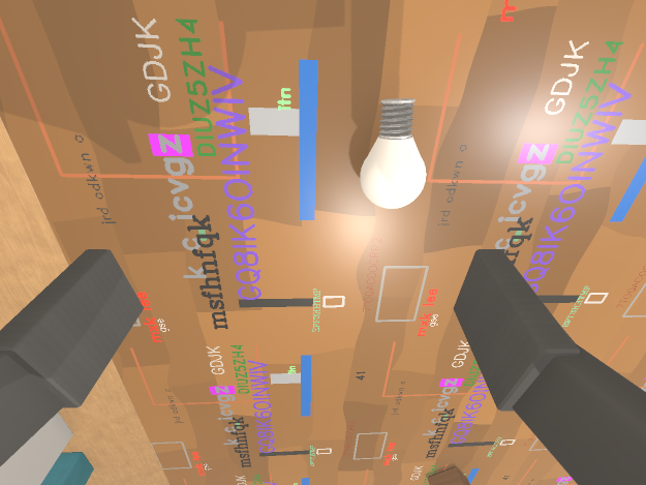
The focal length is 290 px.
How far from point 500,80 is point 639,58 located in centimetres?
6.0

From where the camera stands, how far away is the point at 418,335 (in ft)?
0.66

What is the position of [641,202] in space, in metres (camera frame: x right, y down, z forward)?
(0.176, -0.022, 0.160)

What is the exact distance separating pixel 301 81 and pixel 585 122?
0.14 metres

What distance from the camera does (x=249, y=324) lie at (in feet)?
0.61

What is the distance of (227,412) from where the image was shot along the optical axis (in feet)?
0.75

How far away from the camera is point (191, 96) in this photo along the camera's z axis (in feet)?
0.40

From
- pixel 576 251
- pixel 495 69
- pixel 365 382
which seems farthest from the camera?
pixel 365 382

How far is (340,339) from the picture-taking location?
0.649 ft

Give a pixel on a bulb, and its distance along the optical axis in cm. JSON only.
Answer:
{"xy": [394, 159], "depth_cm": 11.6}

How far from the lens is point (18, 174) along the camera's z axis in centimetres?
86.6

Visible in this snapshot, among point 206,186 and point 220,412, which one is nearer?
point 206,186

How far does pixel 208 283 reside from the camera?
169 millimetres

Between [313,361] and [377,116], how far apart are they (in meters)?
0.16

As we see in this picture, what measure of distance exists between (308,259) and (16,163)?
115.2 centimetres

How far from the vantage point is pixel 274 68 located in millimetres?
119

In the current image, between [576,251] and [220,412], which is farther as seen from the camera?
[220,412]

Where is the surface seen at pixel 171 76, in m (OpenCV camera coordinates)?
(-0.062, -0.068, 0.119)
